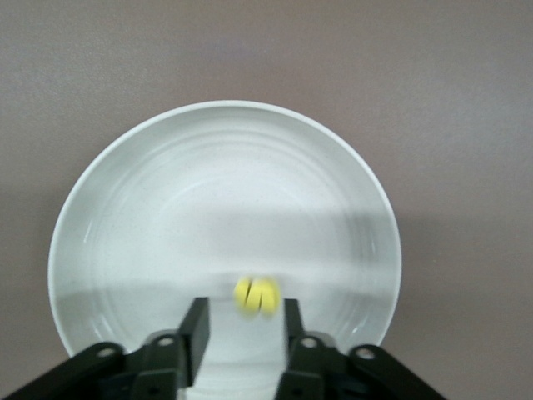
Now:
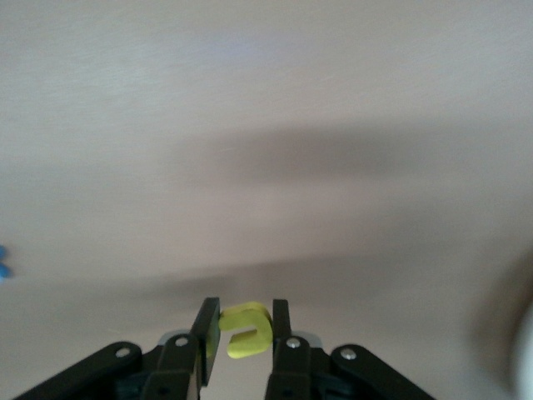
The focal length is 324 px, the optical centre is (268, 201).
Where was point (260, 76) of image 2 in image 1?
out of view
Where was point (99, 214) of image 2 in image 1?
out of view
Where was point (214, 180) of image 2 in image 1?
out of view
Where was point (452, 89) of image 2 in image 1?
out of view
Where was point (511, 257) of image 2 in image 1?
[79, 150]
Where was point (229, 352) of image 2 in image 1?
moved
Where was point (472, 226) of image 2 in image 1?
[29, 103]
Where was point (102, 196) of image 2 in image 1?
out of view
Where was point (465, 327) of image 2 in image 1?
[29, 231]
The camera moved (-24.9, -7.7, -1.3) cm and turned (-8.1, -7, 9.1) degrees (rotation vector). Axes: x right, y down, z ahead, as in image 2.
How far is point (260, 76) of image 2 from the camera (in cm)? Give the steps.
In image 1: out of view, so can't triangulate
Depth by eye ≈ 17.3 cm
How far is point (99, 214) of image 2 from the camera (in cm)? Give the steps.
In image 1: out of view, so can't triangulate
Depth by eye ≈ 19.0 cm
